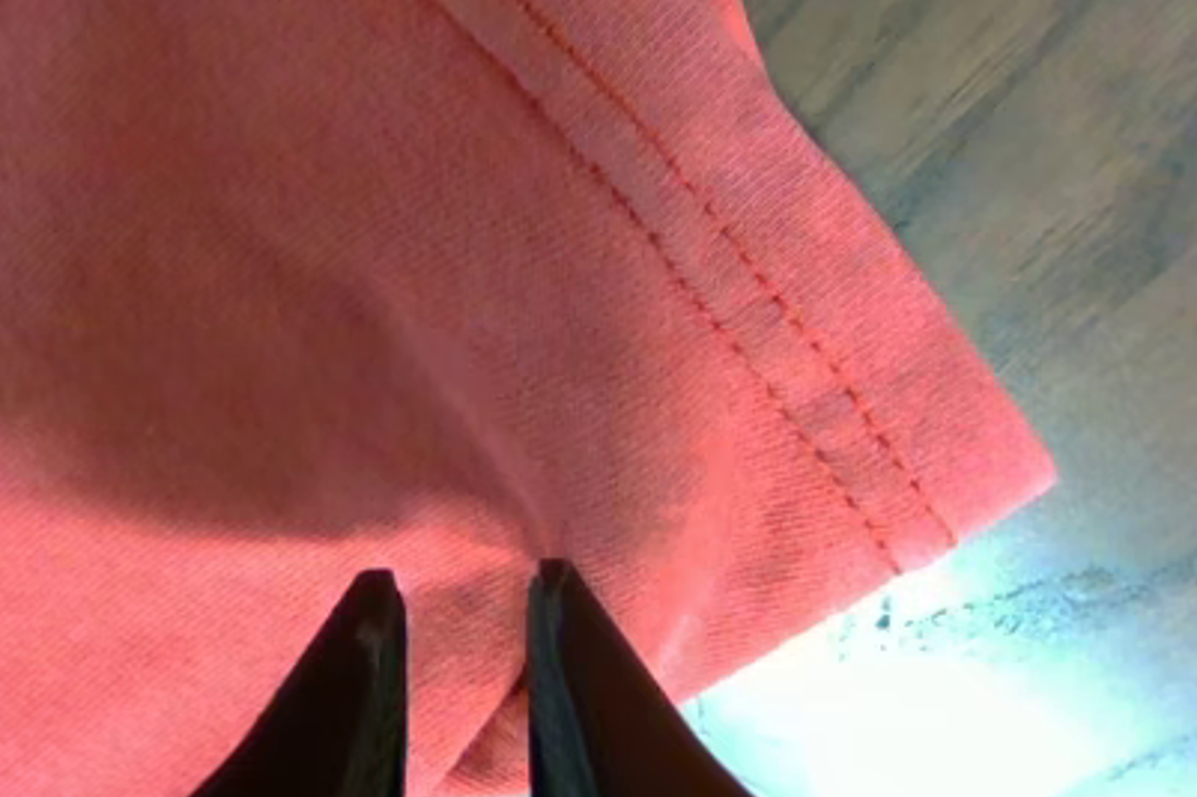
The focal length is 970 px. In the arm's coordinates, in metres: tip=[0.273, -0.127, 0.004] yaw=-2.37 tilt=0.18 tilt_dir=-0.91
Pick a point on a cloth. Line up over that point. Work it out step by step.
Cloth: at (192, 228)
Spot straight below the gripper: (456, 568)
Gap right in the picture ≈ -0.027 m
Gap up in the picture ≈ 0.038 m
Picture right, in the arm's axes = (cos(yaw), sin(yaw)) = (cos(-2.37), sin(-2.37)) = (-0.717, -0.697)
Picture up, in the arm's axes = (-sin(yaw), cos(yaw)) = (0.697, -0.717)
Move = gap right × picture right + gap up × picture up = -0.027 × (-0.717, -0.697) + 0.038 × (0.697, -0.717) = (0.046, -0.008) m
New position = tip + move = (0.273, -0.127) + (0.046, -0.008) = (0.319, -0.135) m
Distance to move = √(0.046² + (-0.008)²) = 0.047 m
Lined up to begin with (within 0.02 m)? 0.047 ≥ 0.02, so no
